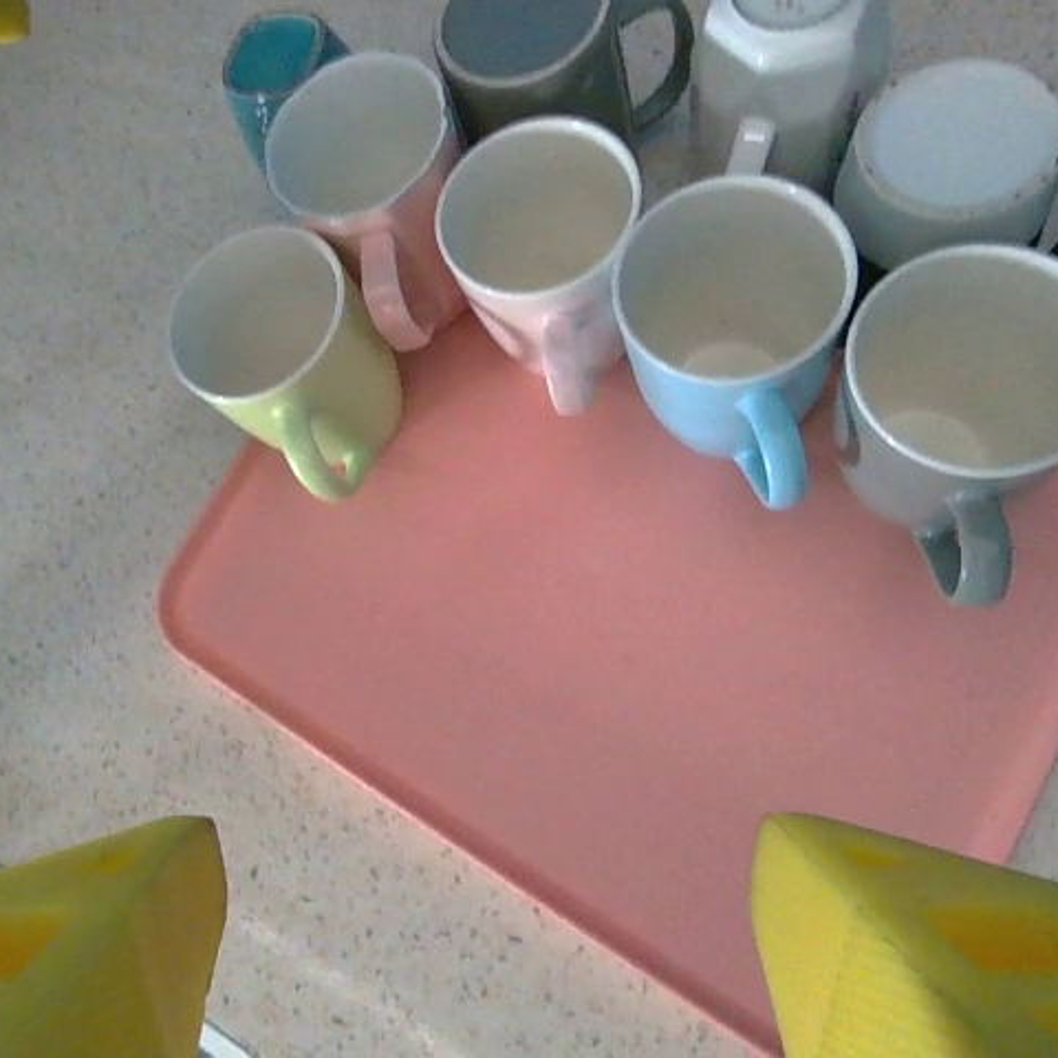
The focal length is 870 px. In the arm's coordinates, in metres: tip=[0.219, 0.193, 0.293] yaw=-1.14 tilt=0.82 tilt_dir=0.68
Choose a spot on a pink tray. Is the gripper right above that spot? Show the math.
Pink tray: pixel (646, 730)
Going straight down, the gripper lands at: (663, 840)
Error right in the image ≈ -0.004 m
Error up in the image ≈ 0.044 m
Image right, in the arm's axes = (cos(yaw), sin(yaw)) = (cos(-1.14), sin(-1.14)) = (0.418, -0.909)
Image up, in the arm's axes = (-sin(yaw), cos(yaw)) = (0.909, 0.418)
Move = error right × image right + error up × image up = -0.004 × (0.418, -0.909) + 0.044 × (0.909, 0.418) = (0.038, 0.022) m
Goal = tip + move = (0.219, 0.193) + (0.038, 0.022) = (0.257, 0.215) m
Length of the move = √(0.038² + 0.022²) = 0.044 m
Lined up (within 0.02 m)? 0.044 ≥ 0.02, so no
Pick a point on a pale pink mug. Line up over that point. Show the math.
Pale pink mug: pixel (355, 144)
Going straight down, the gripper lands at: (663, 840)
Error right in the image ≈ -0.101 m
Error up in the image ≈ 0.283 m
Image right, in the arm's axes = (cos(yaw), sin(yaw)) = (cos(-1.14), sin(-1.14)) = (0.418, -0.909)
Image up, in the arm's axes = (-sin(yaw), cos(yaw)) = (0.909, 0.418)
Move = error right × image right + error up × image up = -0.101 × (0.418, -0.909) + 0.283 × (0.909, 0.418) = (0.215, 0.210) m
Goal = tip + move = (0.219, 0.193) + (0.215, 0.210) = (0.434, 0.403) m
Length of the move = √(0.215² + 0.210²) = 0.301 m
Lined up before moving (within 0.02 m)? 0.301 ≥ 0.02, so no
